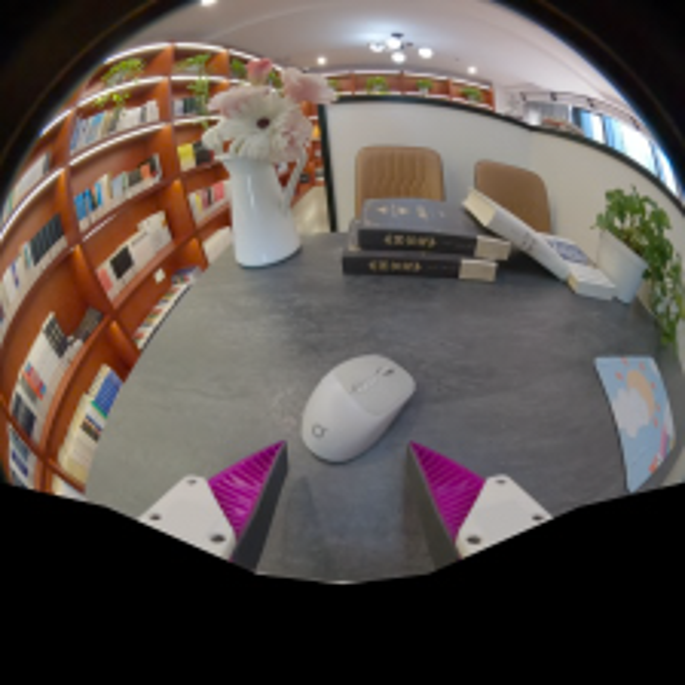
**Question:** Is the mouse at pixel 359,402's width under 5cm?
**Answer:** nope

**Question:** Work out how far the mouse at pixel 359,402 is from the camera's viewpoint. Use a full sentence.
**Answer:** Seen from the camera, the mouse at pixel 359,402 lies at a depth of 19.4cm.

